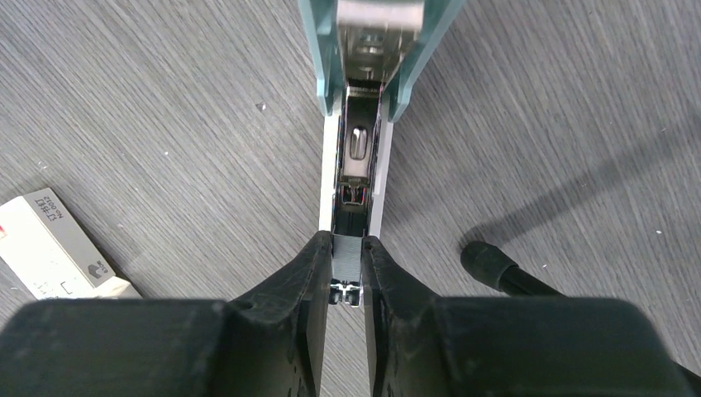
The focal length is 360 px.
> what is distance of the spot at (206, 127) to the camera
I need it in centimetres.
Roughly 16.5 centimetres.
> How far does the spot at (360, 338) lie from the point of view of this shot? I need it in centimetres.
Roughly 20.8 centimetres.
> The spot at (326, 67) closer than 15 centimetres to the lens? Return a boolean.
True
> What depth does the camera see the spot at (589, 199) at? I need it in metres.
Roughly 0.175 metres.
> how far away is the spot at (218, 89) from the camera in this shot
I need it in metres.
Roughly 0.159 metres.
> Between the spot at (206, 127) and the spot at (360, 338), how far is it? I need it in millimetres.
Roughly 142 millimetres.
